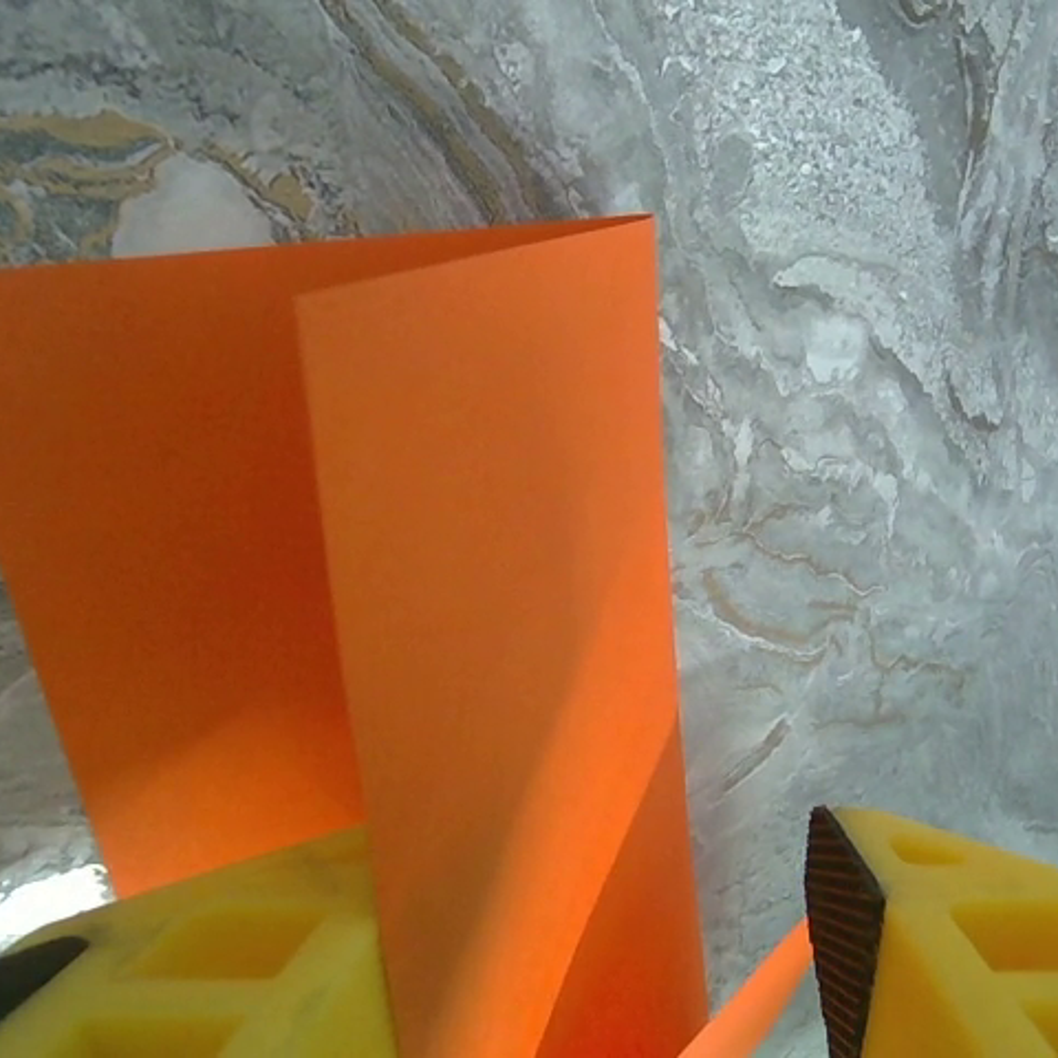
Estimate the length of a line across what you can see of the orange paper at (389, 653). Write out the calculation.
Real size ≈ 9.5 cm
Endpoints: (43, 676), (672, 635)
Size in pixels = √((672 − 43)² + (676 − 635)²) = 630 px
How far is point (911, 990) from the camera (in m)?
0.062
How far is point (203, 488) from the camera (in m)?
0.099
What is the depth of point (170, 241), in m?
0.097
